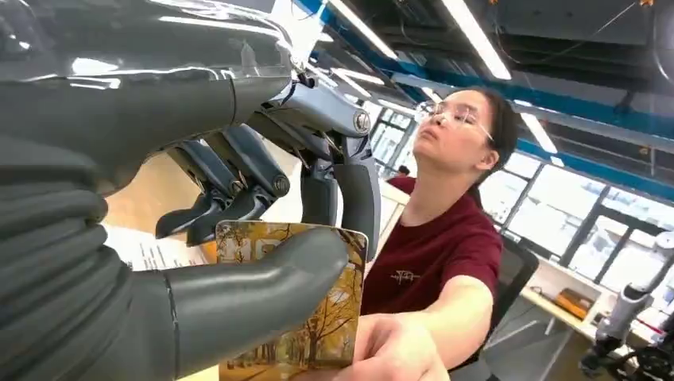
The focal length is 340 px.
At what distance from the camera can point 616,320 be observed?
1.46m

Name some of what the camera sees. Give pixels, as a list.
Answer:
- golden card (312, 318)

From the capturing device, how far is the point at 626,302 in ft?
4.70

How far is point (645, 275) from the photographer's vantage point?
1.42m
